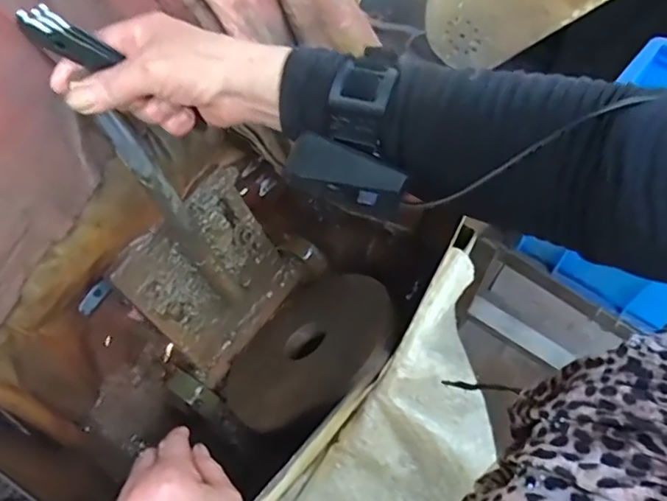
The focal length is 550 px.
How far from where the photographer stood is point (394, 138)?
12.67 inches

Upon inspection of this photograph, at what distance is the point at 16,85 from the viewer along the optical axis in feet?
1.238

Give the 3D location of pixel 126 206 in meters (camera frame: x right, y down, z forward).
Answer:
(-0.175, -0.037, 0.469)

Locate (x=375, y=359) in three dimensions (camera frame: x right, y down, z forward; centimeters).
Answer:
(3.8, 10.0, 50.5)

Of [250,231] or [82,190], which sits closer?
[82,190]

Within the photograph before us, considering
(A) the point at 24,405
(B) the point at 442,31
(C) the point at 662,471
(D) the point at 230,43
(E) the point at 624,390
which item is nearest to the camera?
(C) the point at 662,471

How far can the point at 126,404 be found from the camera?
63.3 centimetres

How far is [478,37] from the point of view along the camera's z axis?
57.31 inches

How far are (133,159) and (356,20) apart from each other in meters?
0.254

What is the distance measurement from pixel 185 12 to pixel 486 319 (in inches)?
36.64

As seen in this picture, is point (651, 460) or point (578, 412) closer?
point (651, 460)

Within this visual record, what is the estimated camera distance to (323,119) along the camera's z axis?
0.335 m

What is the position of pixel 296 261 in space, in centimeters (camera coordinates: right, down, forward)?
(-4.3, 1.3, 64.5)

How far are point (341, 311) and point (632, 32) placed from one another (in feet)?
4.004

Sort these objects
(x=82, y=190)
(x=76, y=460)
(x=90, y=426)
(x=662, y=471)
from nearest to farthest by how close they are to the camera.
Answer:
(x=662, y=471)
(x=82, y=190)
(x=76, y=460)
(x=90, y=426)

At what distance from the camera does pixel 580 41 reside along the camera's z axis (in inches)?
55.16

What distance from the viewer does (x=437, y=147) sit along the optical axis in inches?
12.40

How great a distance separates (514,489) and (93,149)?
0.365 m

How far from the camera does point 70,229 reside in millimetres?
417

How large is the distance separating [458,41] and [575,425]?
1425 mm

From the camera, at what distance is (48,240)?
408 mm

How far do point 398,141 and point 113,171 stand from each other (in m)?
0.241
